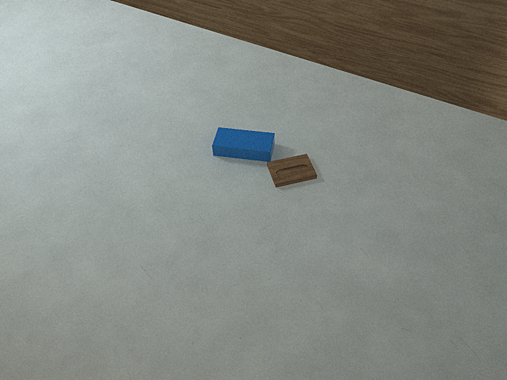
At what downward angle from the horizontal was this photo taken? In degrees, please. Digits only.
49
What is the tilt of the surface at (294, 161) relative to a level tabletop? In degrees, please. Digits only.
0
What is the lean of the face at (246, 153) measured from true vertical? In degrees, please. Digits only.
1
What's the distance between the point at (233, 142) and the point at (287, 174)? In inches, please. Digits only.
4.1
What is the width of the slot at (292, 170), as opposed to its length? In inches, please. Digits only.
0.7
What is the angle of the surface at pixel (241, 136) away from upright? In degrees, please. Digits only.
90
